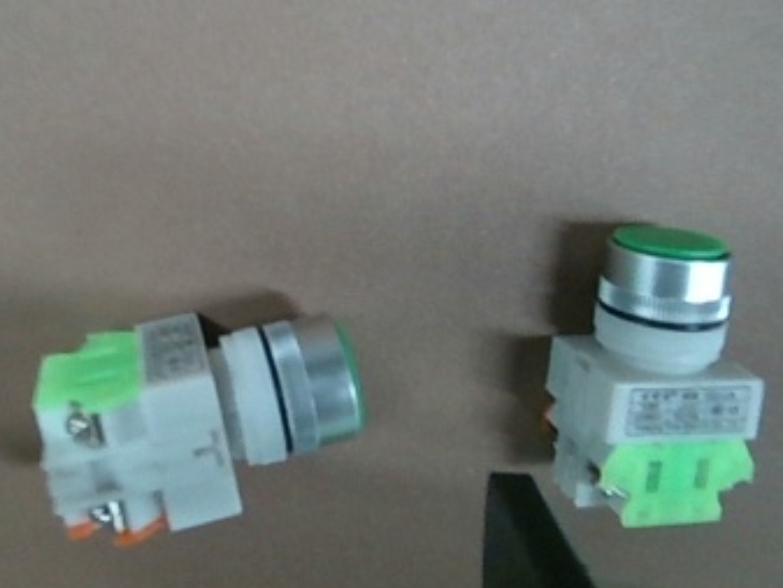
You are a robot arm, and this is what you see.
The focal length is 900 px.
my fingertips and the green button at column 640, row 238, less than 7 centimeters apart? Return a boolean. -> False
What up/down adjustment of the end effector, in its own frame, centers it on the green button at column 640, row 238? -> Up 4.6 centimeters
